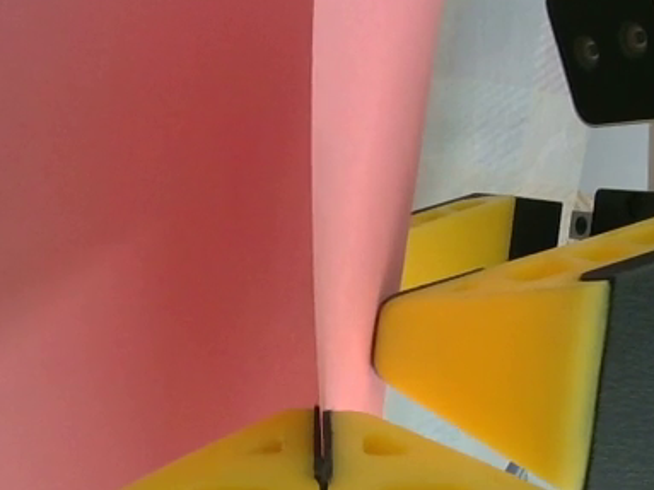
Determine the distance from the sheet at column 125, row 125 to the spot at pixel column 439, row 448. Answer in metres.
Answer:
0.073 m
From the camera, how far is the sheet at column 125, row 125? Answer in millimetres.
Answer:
114 mm
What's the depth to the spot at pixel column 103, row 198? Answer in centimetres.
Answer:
11.4 cm
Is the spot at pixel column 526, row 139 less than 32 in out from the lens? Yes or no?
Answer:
Yes
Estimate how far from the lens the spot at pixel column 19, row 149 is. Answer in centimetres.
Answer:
9.7 cm
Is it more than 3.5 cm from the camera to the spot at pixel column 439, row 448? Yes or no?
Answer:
Yes
